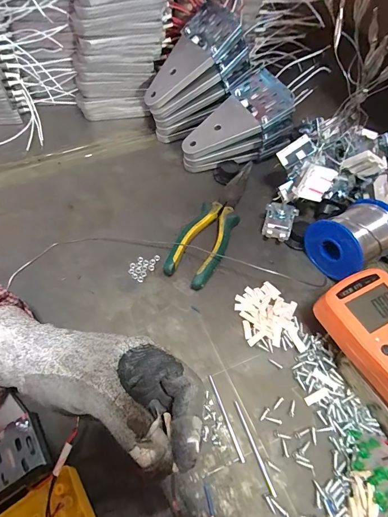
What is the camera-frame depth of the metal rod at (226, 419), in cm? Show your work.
Edges: (210, 375), (243, 463)
Physical span parallel to the image plane: about 8.4 cm
Apparent span = sqrt((243 - 210)^2 + (463 - 375)^2) = 94 px
Focal length: about 310 px
Distance = focal length * physical span / apparent span = 310 * 8.4 / 94 = 27.7 cm
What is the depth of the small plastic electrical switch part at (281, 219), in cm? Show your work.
Edges: (284, 203), (273, 239)
Physical span parallel to the image plane: about 4.3 cm
Apparent span = sqrt((284 - 273)^2 + (239 - 203)^2) = 38 px
Distance = focal length * physical span / apparent span = 310 * 4.3 / 38 = 35.1 cm
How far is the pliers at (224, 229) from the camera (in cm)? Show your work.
Edges: (248, 176), (191, 281)
Physical span parallel to the image plane: about 14.3 cm
Apparent span = sqrt((248 - 191)^2 + (281 - 176)^2) = 119 px
Distance = focal length * physical span / apparent span = 310 * 14.3 / 119 = 37.3 cm
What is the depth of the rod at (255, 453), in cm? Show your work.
Edges: (235, 401), (274, 497)
Physical span parallel to the image plane: about 8.9 cm
Apparent span = sqrt((274 - 235)^2 + (497 - 401)^2) = 104 px
Distance = focal length * physical span / apparent span = 310 * 8.9 / 104 = 26.5 cm
